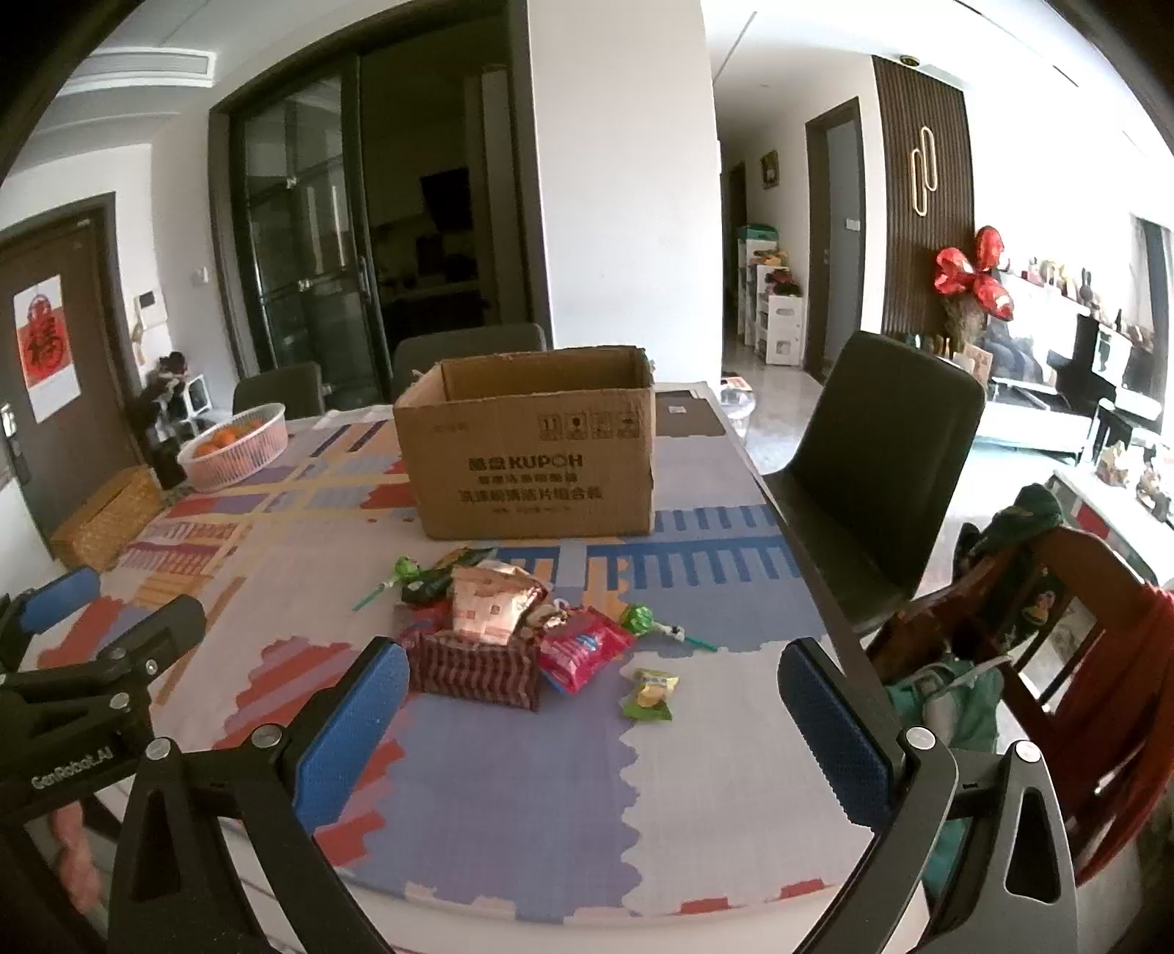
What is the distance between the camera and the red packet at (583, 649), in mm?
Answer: 287 mm
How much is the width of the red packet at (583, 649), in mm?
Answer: 41 mm
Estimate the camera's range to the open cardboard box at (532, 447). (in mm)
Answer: 379 mm
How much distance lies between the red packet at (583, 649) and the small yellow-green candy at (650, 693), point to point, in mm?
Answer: 52 mm
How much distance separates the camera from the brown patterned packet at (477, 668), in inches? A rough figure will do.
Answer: 11 in
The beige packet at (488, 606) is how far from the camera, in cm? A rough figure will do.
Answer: 31 cm
